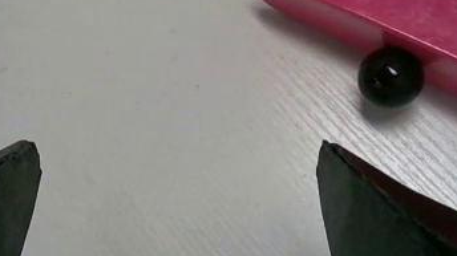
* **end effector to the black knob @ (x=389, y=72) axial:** 78 mm
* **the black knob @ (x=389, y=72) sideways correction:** 93 mm right
